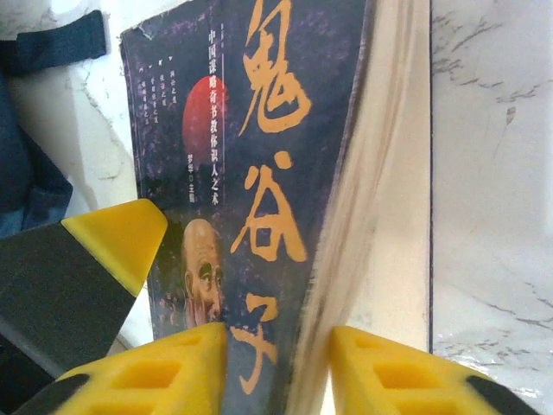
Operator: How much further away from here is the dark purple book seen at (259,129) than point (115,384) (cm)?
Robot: 5.7 centimetres.
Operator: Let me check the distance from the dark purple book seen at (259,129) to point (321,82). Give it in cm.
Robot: 2.6 centimetres.
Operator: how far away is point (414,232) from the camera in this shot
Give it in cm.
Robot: 13.0 centimetres.
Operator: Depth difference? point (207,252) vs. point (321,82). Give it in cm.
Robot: 4.1 centimetres.
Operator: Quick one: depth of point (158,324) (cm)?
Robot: 19.2 centimetres.
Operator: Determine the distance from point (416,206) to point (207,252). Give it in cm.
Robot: 8.8 centimetres.
